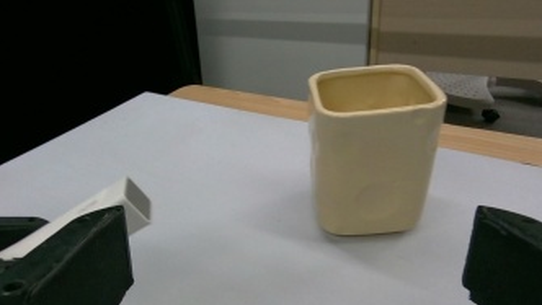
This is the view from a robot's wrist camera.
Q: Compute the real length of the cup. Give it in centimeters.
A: 12.8 centimetres
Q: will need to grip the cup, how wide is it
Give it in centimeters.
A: 8.0 centimetres
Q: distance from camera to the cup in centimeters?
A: 22.4 centimetres
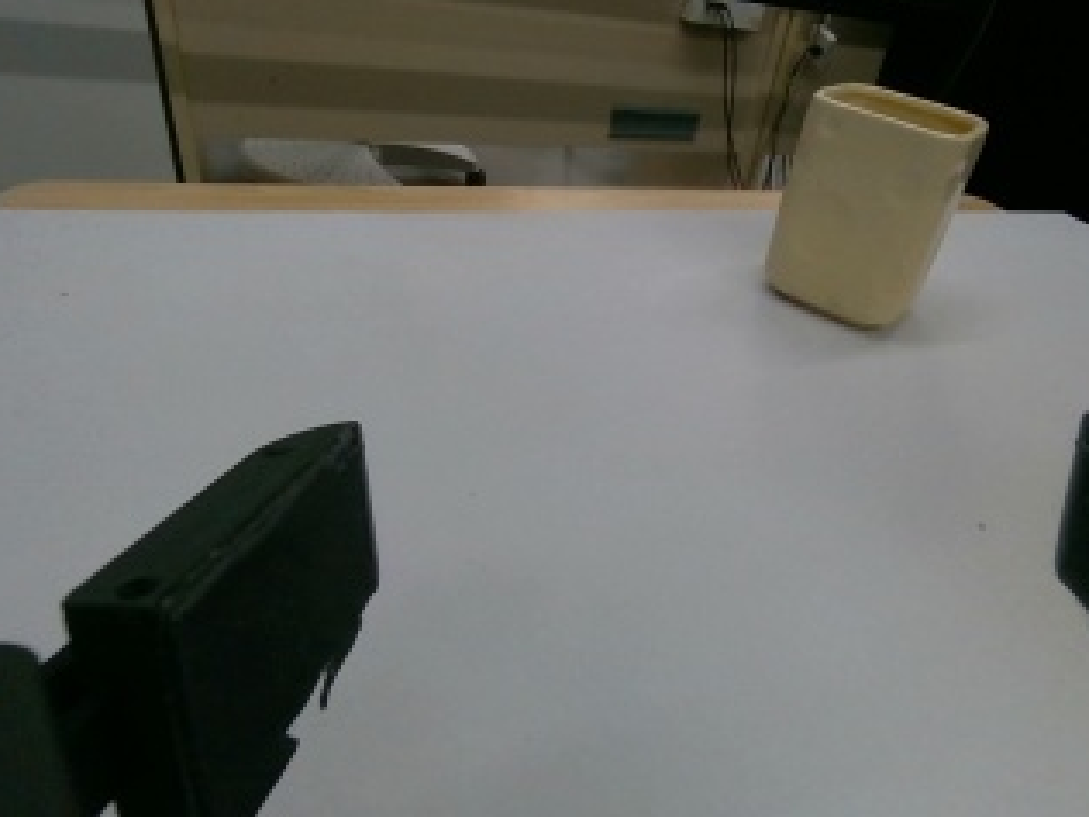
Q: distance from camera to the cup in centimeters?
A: 37.3 centimetres
